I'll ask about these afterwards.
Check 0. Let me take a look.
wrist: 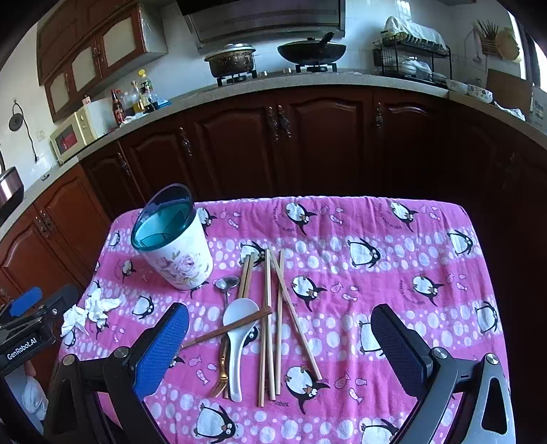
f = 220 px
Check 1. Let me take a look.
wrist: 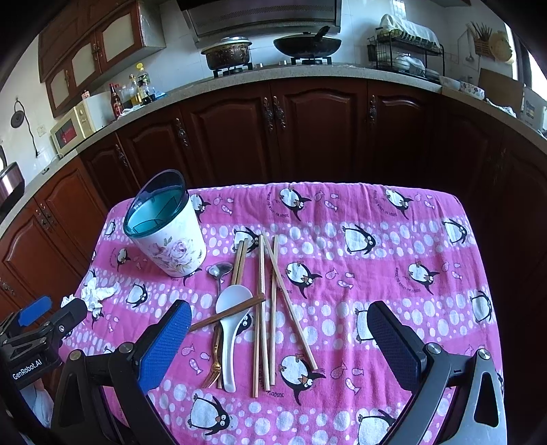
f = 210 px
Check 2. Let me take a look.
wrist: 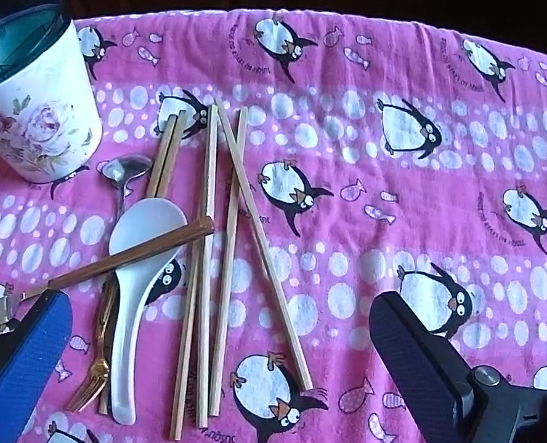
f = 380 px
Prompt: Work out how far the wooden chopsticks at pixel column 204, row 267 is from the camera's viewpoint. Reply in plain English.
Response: The wooden chopsticks at pixel column 204, row 267 lie at roughly 23.0 centimeters from the camera.

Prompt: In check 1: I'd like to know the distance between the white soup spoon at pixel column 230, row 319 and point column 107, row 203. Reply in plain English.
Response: In the real scene, the white soup spoon at pixel column 230, row 319 and point column 107, row 203 are separated by 138.6 centimeters, point to point.

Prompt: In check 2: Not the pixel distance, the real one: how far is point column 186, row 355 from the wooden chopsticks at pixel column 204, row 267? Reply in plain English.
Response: distance from point column 186, row 355 to the wooden chopsticks at pixel column 204, row 267 is roughly 5.7 centimeters

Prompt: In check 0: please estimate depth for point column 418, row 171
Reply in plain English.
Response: The z-distance from the camera to point column 418, row 171 is 89.4 centimeters.

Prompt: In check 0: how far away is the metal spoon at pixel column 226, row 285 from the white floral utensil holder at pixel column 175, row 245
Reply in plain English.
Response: The segment joining the white floral utensil holder at pixel column 175, row 245 and the metal spoon at pixel column 226, row 285 has a length of 10.8 centimeters.

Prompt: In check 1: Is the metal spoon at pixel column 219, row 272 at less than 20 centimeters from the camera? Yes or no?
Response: no

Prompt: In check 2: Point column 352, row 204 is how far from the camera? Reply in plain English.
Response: The scene depth at point column 352, row 204 is 26.1 centimeters.

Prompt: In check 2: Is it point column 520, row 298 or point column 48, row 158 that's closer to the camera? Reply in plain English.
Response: Between point column 520, row 298 and point column 48, row 158, the one that comes first in depth is point column 520, row 298.

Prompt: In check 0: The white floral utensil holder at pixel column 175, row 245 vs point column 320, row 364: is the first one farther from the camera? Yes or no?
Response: yes

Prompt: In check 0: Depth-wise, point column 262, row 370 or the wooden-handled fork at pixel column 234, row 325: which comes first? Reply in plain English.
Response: Point column 262, row 370 and the wooden-handled fork at pixel column 234, row 325 differ in depth, and the closer of them is point column 262, row 370.

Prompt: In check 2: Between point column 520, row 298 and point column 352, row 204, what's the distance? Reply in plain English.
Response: The segment joining point column 520, row 298 and point column 352, row 204 has a length of 13.8 centimeters.

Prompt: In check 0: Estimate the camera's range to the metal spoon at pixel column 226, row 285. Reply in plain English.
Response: In camera coordinates, the metal spoon at pixel column 226, row 285 has a depth of 33.6 centimeters.

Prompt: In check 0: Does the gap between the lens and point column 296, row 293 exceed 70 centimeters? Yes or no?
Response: no

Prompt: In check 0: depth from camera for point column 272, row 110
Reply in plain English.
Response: The scene depth at point column 272, row 110 is 80.7 centimeters.

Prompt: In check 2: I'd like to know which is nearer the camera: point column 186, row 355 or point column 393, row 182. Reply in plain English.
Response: Between point column 186, row 355 and point column 393, row 182, the one closer to the camera is point column 186, row 355.

